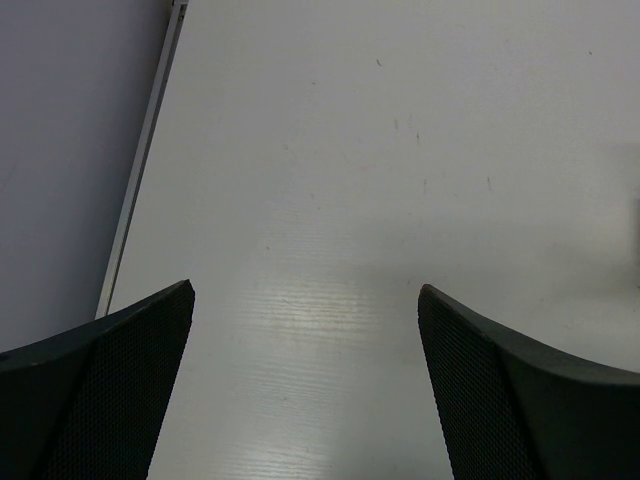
Prompt: What's the z-distance of the spot at (x=288, y=332) from the camera? Roughly is fine.
Response: Roughly 36 centimetres.

Prompt: What is the direct line distance between the spot at (x=288, y=332) and the spot at (x=533, y=431)? Roughly is fine.
Response: Roughly 31 centimetres.

Prompt: depth from camera for the spot at (x=533, y=431)
Roughly is fine.
Response: Roughly 7 centimetres.

Prompt: For this image, determine the depth of the spot at (x=349, y=295). Roughly is fine.
Response: Roughly 37 centimetres.

Prompt: Where along the depth axis is the spot at (x=341, y=252), counting from the camera? Roughly is fine.
Response: Roughly 38 centimetres.

Prompt: How far are the spot at (x=339, y=98) and the spot at (x=349, y=295) from each other? Roughly is fine.
Response: Roughly 22 centimetres.

Prompt: camera to the spot at (x=615, y=332) distance pls
Roughly is fine.
Response: Roughly 34 centimetres.

Prompt: Tell me the distance between the camera and the spot at (x=18, y=297). Roughly is fine.
Response: Roughly 34 centimetres.

